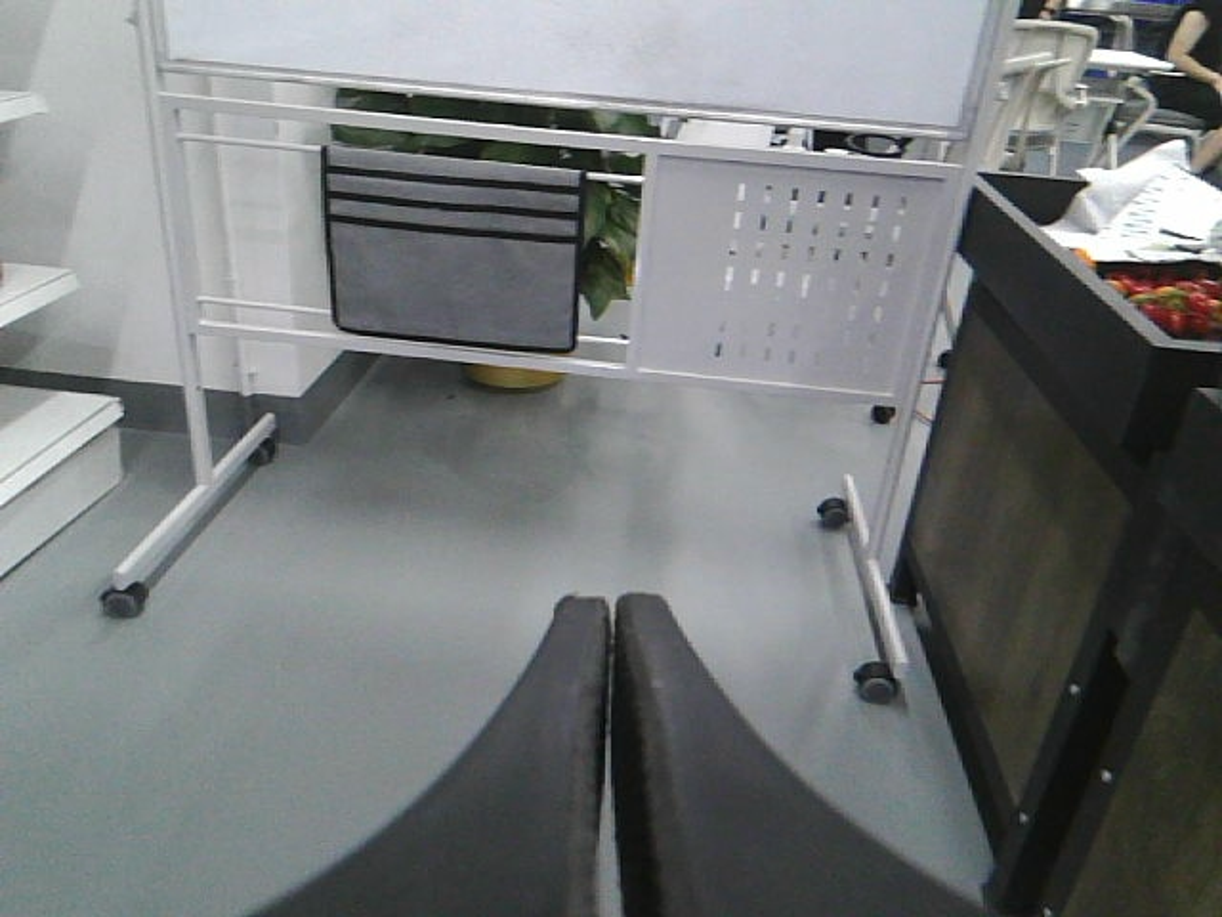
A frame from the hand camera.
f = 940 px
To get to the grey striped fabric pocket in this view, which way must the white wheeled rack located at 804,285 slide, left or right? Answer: left
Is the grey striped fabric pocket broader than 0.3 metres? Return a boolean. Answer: true
